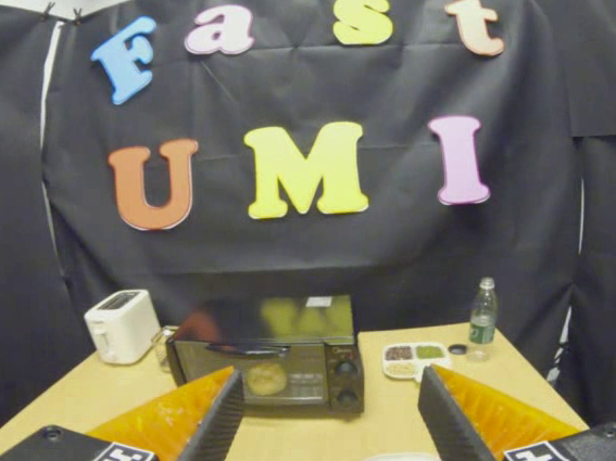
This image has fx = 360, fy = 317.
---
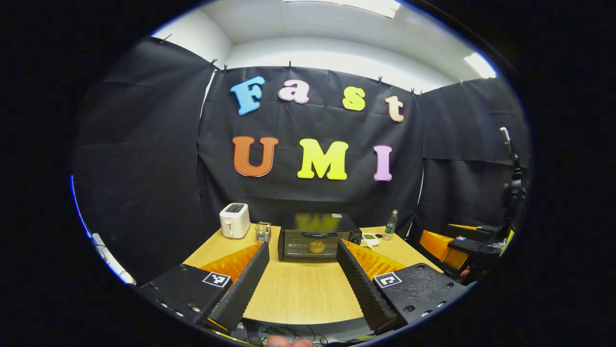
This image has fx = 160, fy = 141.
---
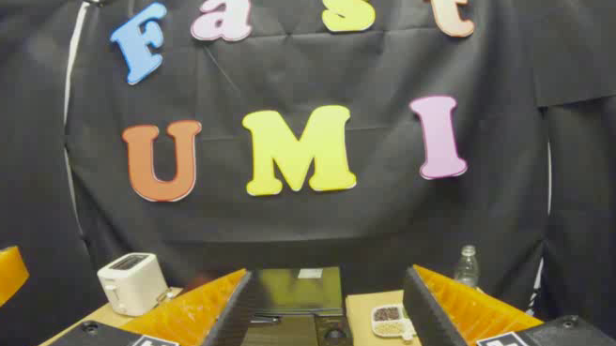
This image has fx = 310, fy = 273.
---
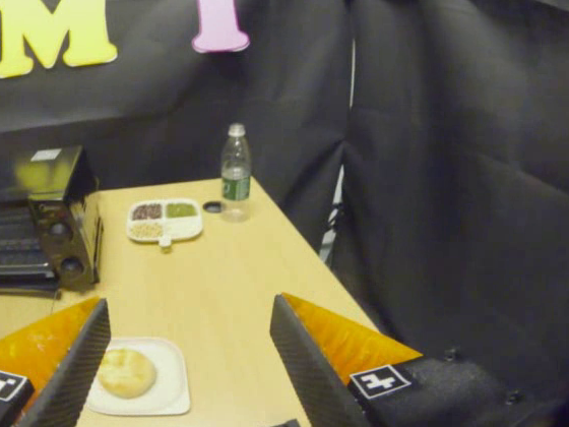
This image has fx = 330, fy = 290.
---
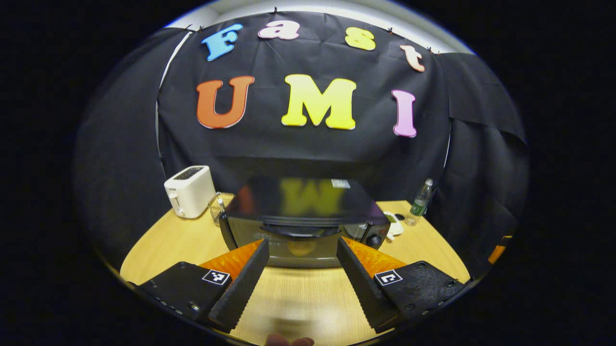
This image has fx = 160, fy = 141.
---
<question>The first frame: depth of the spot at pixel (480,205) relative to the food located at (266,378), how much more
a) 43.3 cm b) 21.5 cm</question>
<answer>a</answer>
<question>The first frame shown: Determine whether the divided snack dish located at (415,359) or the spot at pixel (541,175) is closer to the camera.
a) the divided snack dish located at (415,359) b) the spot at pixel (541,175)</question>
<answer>a</answer>
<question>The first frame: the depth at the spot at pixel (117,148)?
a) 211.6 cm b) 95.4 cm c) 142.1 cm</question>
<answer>b</answer>
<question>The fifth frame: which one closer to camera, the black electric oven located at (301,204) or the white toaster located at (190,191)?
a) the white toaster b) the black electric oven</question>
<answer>b</answer>
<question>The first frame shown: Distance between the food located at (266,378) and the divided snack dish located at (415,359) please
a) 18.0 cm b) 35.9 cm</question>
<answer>b</answer>
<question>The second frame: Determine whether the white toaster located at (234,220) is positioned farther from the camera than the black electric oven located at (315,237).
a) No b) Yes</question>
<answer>b</answer>
